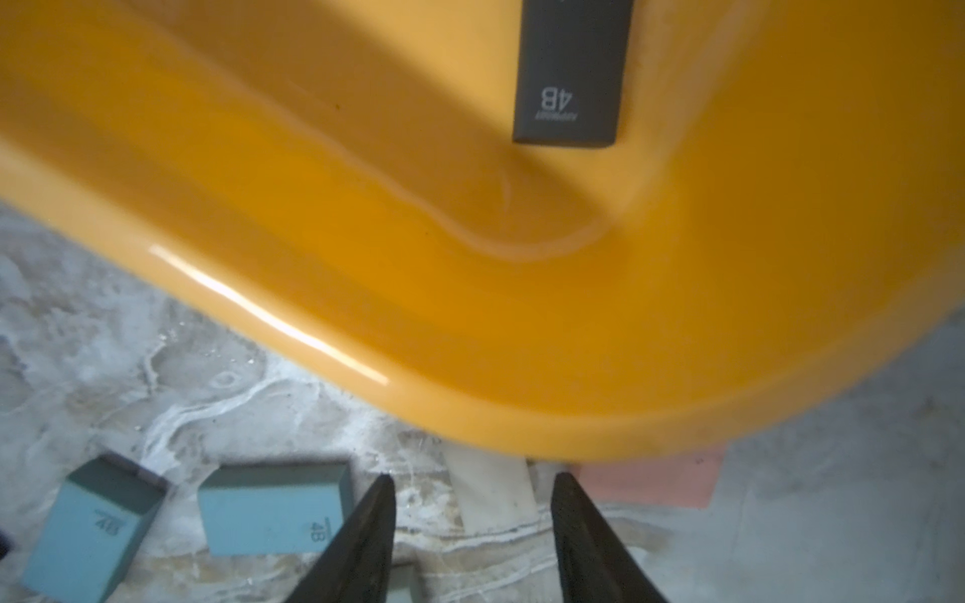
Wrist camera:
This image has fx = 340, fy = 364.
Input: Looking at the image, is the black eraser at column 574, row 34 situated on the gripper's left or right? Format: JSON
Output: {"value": "right"}
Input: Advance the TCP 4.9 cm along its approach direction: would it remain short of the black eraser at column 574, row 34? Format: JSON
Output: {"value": false}
